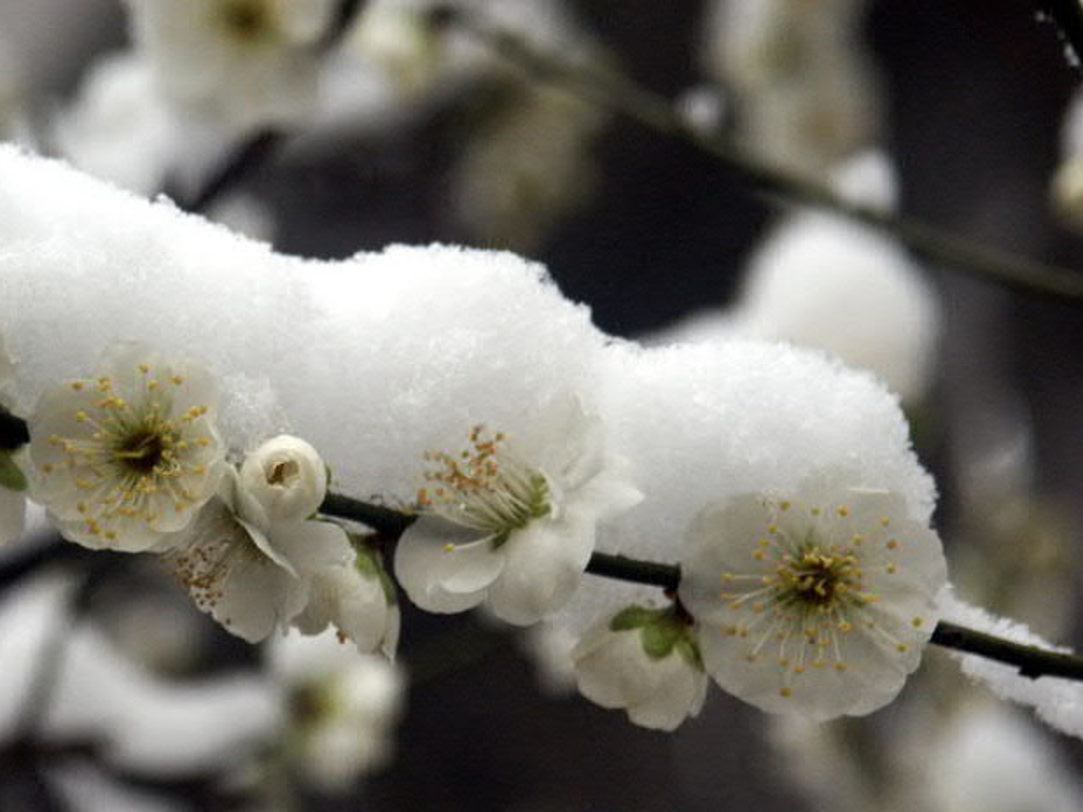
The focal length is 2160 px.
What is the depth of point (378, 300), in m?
0.217
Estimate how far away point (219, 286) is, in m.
0.208
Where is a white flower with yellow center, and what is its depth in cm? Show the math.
Position in the image: (812, 595)
Edge pixels: (679, 592), (931, 599)
Size in the image = sqrt((931 - 679)^2 + (599 - 592)^2) = 252 px
Actual size: about 2.4 cm
Depth = focal length * actual size / size in the image = 2160 * 2.4 / 252 = 20.6 cm
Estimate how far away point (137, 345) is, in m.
0.201
